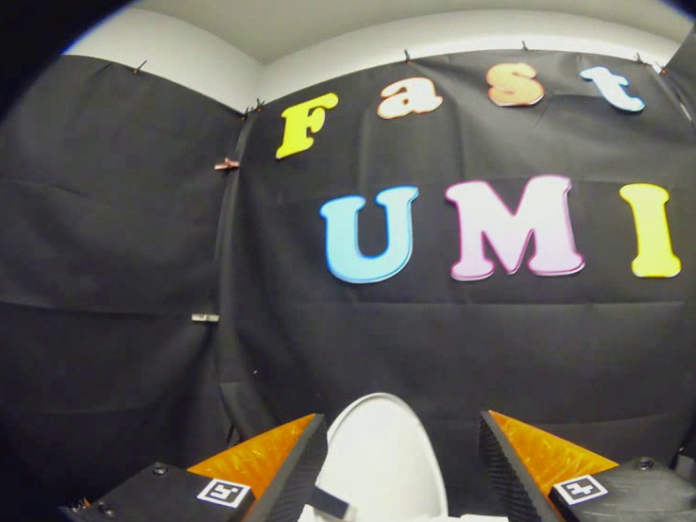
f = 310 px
[INFO] black cloth wall (x, y): (455,347)
[INFO] distance camera to the surface at (280,204): 113 centimeters.
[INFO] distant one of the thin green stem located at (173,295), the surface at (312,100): No thin green stem visible.
[INFO] the surface at (632,187) distance from viewpoint: 56 centimeters.
